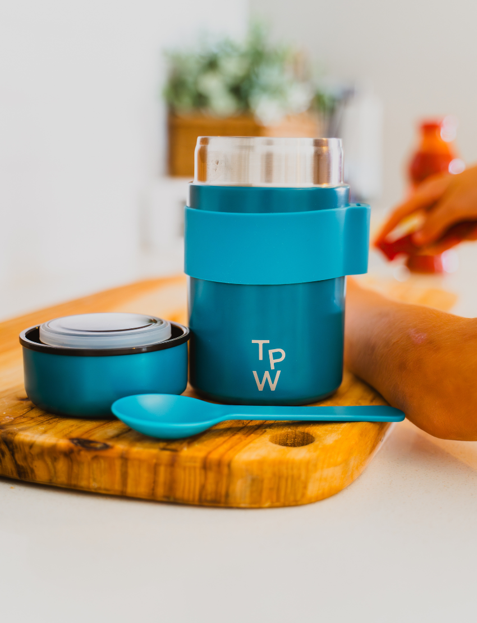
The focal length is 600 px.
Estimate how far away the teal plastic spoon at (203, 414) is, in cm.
37.1
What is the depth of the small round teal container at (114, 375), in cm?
38.4
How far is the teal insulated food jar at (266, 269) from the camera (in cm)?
40.6
